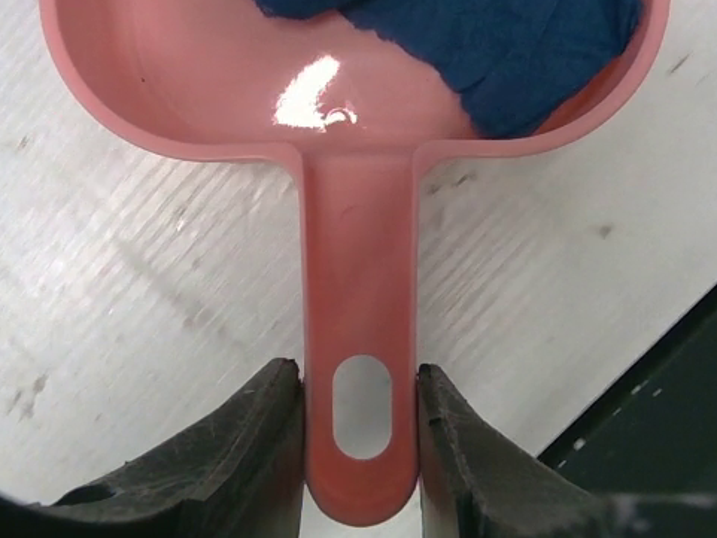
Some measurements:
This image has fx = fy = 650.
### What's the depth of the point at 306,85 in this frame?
163 mm

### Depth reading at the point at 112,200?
184 mm

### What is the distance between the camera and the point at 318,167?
138 mm

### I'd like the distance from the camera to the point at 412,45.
161 mm

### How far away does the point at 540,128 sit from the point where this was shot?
154 mm

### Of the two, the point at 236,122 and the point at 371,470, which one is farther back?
the point at 236,122

